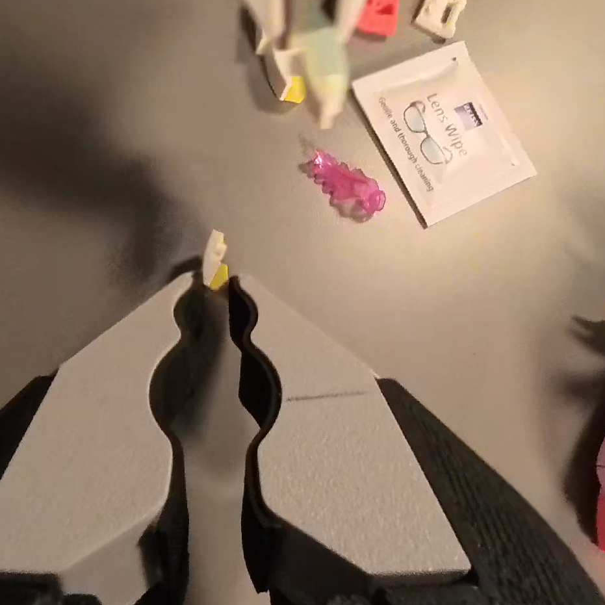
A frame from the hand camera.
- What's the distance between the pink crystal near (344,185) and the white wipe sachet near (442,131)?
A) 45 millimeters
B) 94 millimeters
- A
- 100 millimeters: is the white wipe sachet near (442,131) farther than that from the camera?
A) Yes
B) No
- A
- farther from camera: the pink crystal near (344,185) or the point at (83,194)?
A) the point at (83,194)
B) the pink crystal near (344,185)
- B
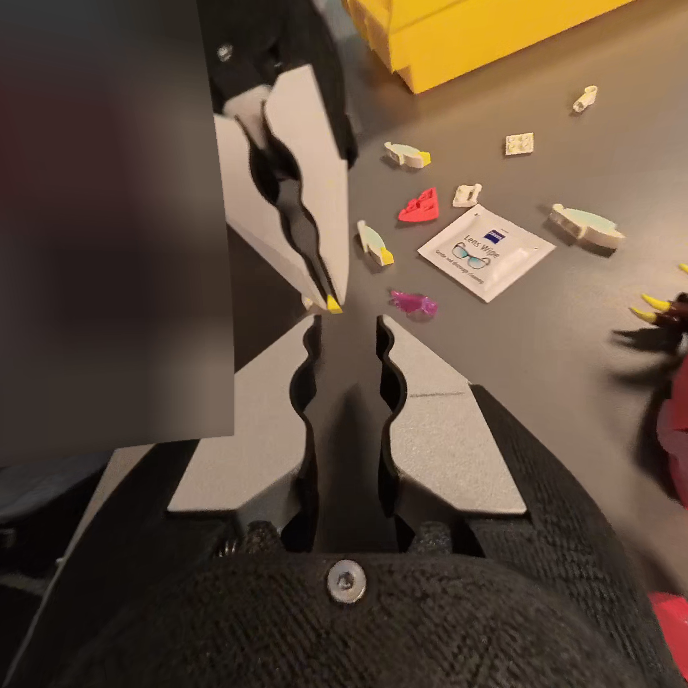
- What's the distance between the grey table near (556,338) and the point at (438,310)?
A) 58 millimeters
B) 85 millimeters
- A
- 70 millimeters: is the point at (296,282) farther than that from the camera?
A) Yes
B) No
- A
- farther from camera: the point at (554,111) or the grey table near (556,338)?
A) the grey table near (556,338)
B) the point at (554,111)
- B
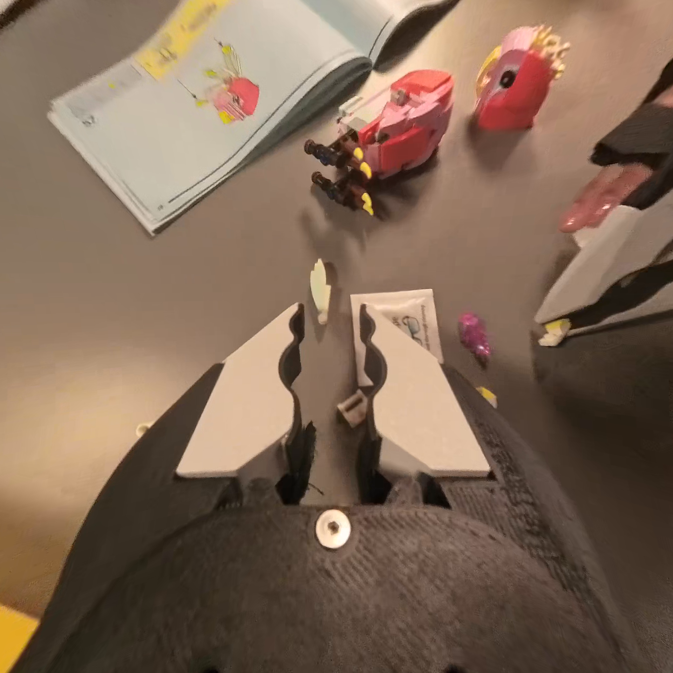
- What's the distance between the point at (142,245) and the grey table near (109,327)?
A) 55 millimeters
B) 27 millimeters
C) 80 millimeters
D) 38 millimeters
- A
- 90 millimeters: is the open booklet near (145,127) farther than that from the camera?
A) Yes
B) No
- A
